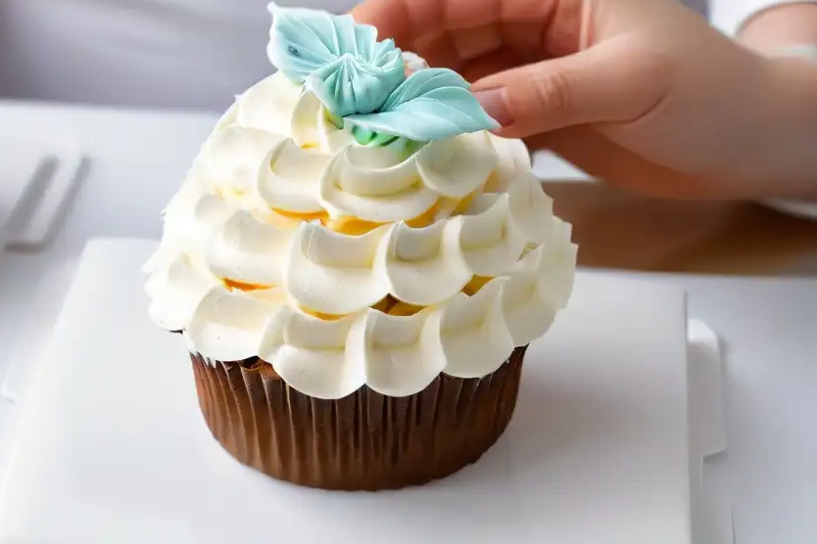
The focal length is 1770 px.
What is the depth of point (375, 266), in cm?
38.3
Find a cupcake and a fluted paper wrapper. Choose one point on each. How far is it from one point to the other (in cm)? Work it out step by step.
Cupcake: at (359, 265), depth ≈ 38.5 cm
Fluted paper wrapper: at (355, 425), depth ≈ 39.4 cm
Offset across the image ≈ 3.6 cm
Depth offset = 39.4 - 38.5 = 0.9 cm
Straight-line distance = sqrt(offset across the image^2 + depth offset^2) = sqrt(3.6^2 + 0.9^2) = 3.7 cm
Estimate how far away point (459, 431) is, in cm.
40.0
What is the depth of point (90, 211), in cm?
51.9
